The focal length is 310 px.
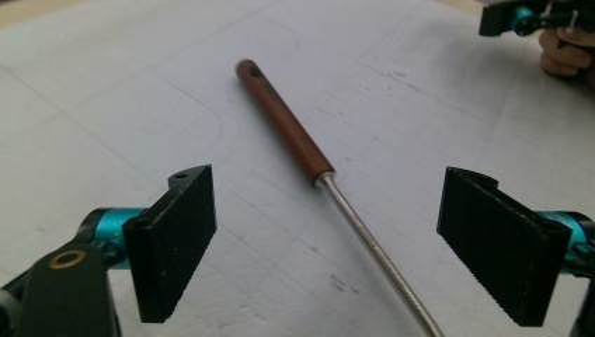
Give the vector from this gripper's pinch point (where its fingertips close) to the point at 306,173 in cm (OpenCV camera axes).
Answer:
(-0.4, -0.5, 6.5)

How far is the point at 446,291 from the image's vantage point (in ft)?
0.523

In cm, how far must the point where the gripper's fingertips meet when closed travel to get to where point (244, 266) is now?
7.1

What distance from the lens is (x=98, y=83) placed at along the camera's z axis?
0.229 metres

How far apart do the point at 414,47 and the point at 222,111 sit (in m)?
0.212

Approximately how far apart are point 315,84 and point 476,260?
199 mm

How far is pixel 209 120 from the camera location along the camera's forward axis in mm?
217

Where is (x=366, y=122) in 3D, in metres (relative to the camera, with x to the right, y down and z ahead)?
(0.053, -0.035, 0.233)

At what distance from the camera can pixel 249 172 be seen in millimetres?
193

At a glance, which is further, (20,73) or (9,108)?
(20,73)

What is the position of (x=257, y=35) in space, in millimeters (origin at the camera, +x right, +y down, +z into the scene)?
(-39, -128, 293)

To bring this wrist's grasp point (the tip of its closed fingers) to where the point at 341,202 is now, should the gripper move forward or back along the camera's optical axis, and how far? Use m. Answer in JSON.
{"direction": "forward", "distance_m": 0.061}

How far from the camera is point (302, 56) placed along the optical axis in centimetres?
27.8

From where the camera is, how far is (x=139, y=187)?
17.8 centimetres

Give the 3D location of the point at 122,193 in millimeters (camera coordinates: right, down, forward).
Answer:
(-101, 14, 175)

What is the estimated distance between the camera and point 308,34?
0.305 metres

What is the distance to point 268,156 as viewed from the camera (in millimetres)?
203

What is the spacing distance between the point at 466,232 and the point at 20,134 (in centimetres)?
25.2

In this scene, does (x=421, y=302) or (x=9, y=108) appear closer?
(x=421, y=302)

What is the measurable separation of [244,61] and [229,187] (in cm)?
10.7

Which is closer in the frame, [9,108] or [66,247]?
[66,247]

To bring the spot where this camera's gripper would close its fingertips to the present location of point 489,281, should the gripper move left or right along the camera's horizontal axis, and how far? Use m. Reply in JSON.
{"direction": "right", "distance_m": 0.040}

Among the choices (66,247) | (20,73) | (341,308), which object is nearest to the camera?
(66,247)

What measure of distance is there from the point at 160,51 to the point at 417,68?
0.765ft

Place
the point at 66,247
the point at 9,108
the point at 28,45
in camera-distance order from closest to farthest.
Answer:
the point at 66,247
the point at 9,108
the point at 28,45

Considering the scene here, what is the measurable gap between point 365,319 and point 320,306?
0.074 feet

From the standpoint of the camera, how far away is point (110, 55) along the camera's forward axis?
25.1 centimetres
